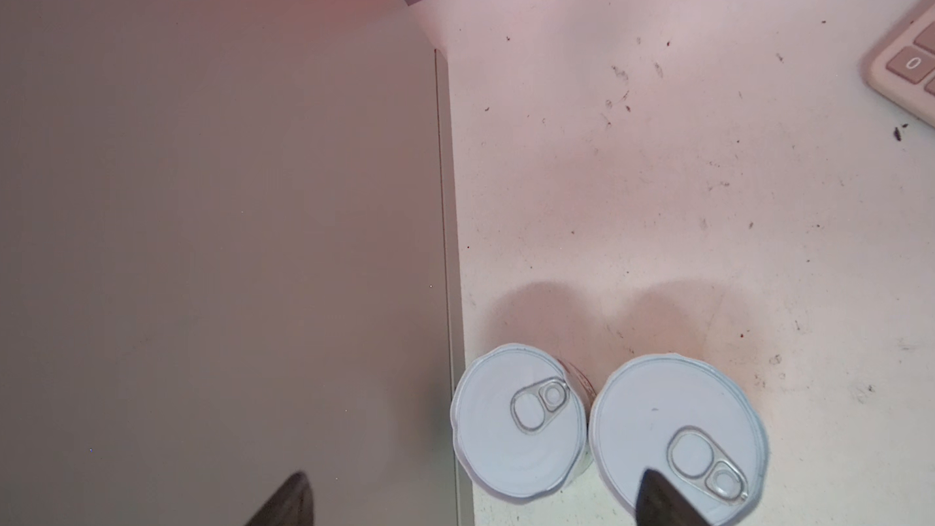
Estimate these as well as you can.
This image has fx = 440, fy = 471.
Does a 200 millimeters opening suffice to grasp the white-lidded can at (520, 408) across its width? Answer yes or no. Yes
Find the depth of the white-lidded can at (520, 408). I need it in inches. 9.3 inches
